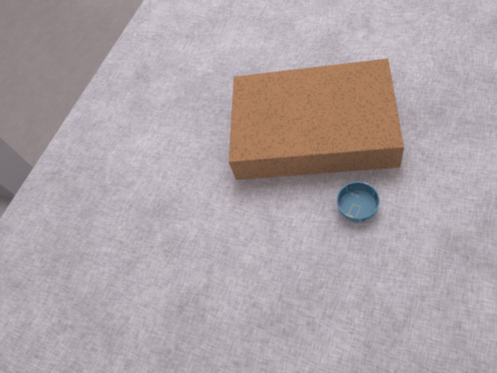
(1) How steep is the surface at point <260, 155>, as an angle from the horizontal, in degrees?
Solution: 1
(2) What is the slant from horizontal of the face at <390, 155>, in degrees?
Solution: 90
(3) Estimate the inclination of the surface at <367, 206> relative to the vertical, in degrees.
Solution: 90
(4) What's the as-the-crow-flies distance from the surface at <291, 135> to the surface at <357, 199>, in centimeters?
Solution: 13
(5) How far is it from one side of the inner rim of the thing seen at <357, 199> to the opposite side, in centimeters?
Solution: 5
